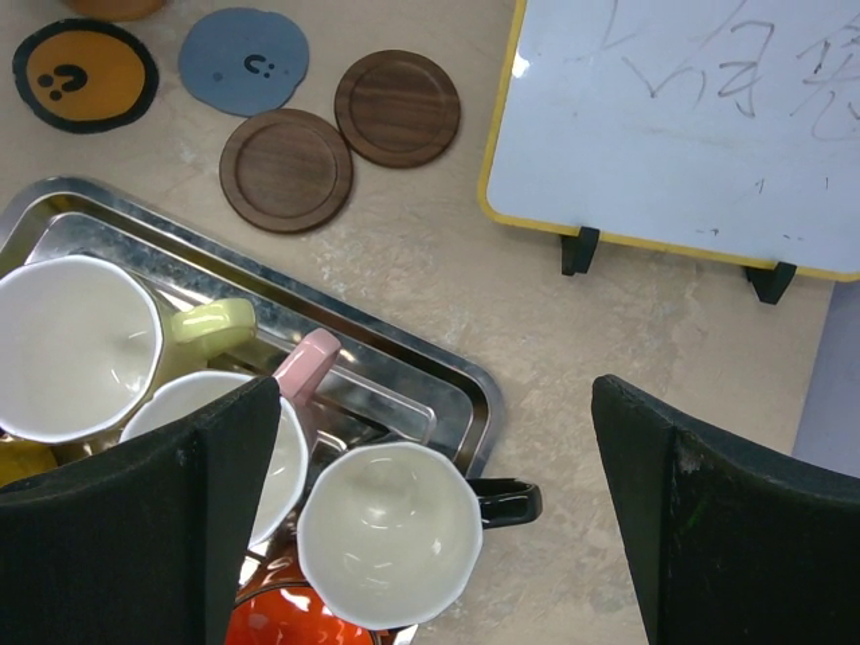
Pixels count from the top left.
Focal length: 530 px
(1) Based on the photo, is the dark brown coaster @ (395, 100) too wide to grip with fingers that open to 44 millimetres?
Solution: yep
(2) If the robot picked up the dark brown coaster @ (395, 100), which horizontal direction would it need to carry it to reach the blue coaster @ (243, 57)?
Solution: left
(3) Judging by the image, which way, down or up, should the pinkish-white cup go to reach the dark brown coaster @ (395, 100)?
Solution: up
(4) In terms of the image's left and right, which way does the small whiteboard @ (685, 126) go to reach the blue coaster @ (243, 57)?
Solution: left
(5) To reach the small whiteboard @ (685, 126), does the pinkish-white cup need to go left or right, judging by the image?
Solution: right
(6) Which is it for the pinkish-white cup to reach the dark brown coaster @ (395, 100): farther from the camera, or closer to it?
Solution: farther
